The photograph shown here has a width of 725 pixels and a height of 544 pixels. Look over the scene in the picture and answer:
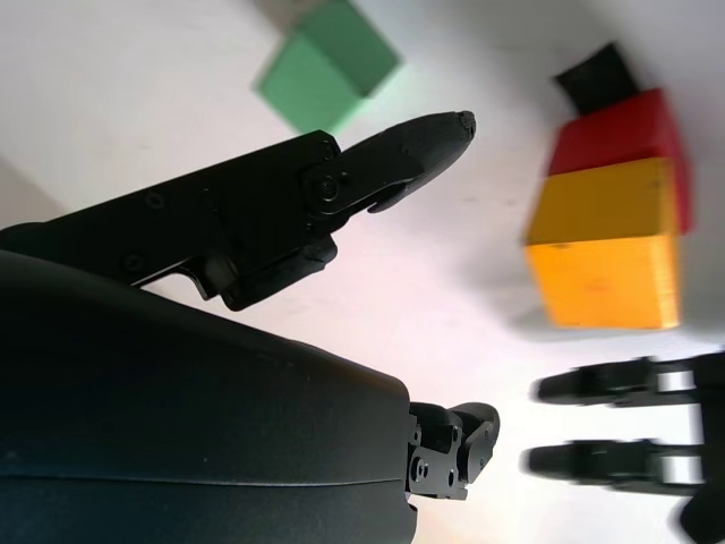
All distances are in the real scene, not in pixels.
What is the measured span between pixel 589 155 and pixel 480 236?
125 mm

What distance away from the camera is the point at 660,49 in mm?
189

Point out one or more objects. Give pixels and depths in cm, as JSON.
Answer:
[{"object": "green block", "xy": [330, 66], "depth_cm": 21.1}]

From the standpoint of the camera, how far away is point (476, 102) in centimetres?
24.1

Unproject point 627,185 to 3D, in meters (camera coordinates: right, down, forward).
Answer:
(0.095, -0.033, 0.165)

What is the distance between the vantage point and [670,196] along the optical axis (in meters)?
0.161

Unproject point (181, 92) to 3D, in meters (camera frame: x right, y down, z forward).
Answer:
(-0.144, -0.137, 0.335)

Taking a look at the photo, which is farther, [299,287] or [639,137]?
[299,287]

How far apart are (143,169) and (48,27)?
13.1 cm

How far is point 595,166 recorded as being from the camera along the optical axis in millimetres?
184

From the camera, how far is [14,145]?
20.50 inches

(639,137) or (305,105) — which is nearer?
(639,137)

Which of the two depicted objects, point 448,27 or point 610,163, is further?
point 448,27

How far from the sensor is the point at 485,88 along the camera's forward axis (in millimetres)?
234

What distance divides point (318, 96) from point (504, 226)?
5.79 inches

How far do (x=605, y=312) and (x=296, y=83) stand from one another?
0.587 ft

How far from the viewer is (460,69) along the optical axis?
0.232m

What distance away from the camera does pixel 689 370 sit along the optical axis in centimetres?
24.6
